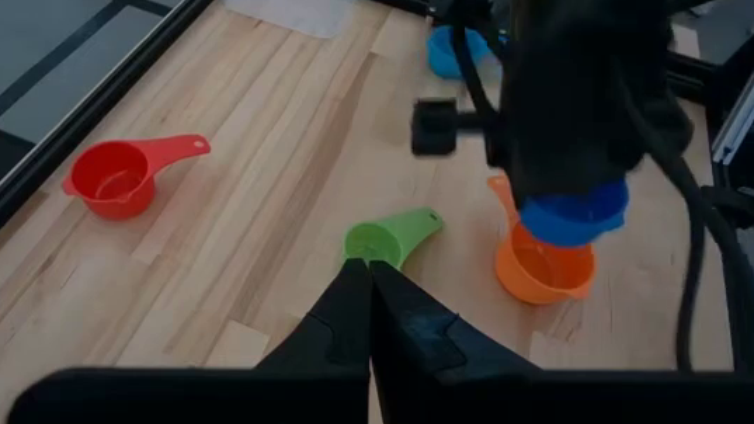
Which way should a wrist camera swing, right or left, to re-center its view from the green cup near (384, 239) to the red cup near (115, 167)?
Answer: left
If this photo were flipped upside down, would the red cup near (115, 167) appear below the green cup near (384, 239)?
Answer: yes
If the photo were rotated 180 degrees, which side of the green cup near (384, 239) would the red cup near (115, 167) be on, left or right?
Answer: right
